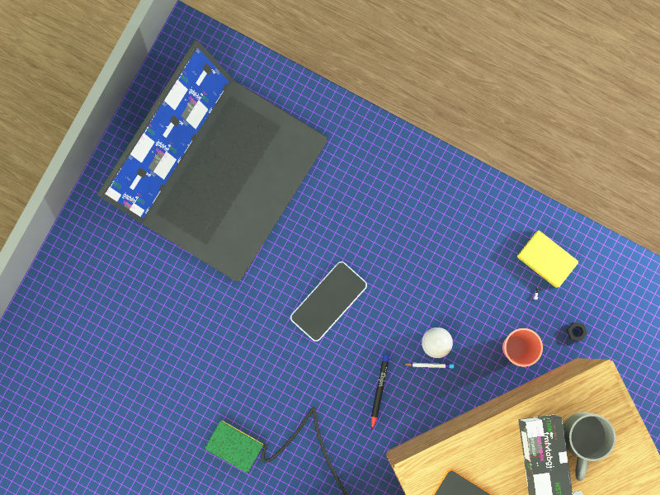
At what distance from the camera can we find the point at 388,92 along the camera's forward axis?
136.48 inches

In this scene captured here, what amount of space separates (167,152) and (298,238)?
29.2cm

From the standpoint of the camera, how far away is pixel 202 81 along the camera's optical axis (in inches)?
96.62

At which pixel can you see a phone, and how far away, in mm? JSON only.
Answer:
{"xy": [328, 301], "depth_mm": 2528}

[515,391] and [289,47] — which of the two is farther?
[289,47]

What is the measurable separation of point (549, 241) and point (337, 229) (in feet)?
1.30

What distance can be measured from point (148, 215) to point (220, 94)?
0.27 meters

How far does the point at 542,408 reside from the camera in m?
2.23

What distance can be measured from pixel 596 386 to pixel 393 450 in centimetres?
41.7

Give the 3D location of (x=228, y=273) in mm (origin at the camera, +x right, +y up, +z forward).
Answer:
(-191, -49, 2528)

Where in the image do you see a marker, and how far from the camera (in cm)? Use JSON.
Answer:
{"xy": [379, 388], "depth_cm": 251.2}

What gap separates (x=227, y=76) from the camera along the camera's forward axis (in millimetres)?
2528

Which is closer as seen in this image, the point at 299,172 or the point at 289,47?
the point at 299,172

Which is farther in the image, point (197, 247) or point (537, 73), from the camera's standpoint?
point (537, 73)

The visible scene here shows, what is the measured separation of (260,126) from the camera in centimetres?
254.7

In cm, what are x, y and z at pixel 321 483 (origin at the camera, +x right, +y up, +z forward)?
(-1.6, -43.9, 251.1)

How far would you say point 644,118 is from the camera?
3.46 m

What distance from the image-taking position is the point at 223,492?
2.51 meters

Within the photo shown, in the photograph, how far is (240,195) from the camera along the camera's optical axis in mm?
2539
